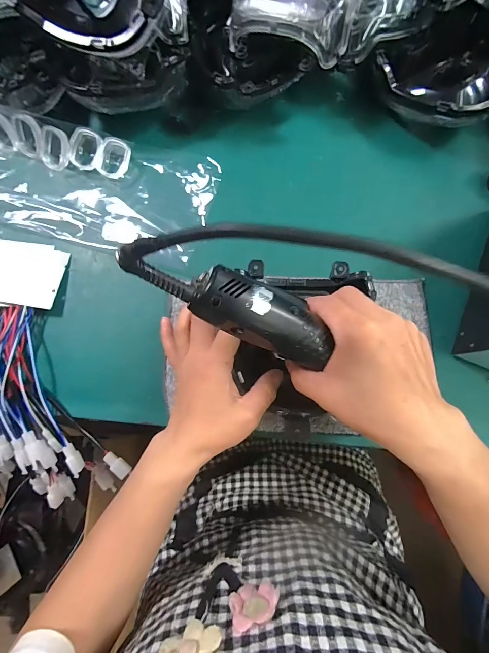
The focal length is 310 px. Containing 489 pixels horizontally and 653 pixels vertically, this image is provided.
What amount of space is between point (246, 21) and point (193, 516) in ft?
1.885

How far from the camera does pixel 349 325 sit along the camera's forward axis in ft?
0.641

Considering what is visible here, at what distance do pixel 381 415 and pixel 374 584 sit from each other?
0.223 meters

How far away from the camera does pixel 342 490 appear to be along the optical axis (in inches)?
17.75

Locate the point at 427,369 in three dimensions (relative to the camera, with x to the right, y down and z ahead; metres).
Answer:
(0.117, 0.028, 0.196)

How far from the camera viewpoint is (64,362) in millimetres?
333

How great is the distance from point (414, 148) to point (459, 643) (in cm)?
82.6

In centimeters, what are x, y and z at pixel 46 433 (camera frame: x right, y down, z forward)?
(-20.5, 11.1, 31.9)

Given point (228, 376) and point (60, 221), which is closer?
point (228, 376)

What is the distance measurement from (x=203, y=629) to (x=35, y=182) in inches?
18.23

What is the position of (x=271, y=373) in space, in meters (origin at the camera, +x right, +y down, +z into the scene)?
(0.023, 0.041, 0.267)

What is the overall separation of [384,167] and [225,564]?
44.4cm

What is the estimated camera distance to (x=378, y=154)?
36.3 cm

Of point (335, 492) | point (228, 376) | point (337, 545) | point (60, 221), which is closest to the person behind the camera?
point (228, 376)

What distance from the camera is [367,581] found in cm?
29.2

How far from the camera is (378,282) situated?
333 millimetres

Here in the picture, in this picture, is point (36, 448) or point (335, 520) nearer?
point (36, 448)

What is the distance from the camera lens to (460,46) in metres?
0.345

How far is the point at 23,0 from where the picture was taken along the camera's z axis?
0.291 meters

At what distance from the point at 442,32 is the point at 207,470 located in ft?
2.055

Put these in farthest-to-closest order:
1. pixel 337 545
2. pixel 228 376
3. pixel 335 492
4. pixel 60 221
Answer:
1. pixel 335 492
2. pixel 60 221
3. pixel 337 545
4. pixel 228 376

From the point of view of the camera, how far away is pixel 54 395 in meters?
0.318

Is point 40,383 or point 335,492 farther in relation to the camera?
point 335,492
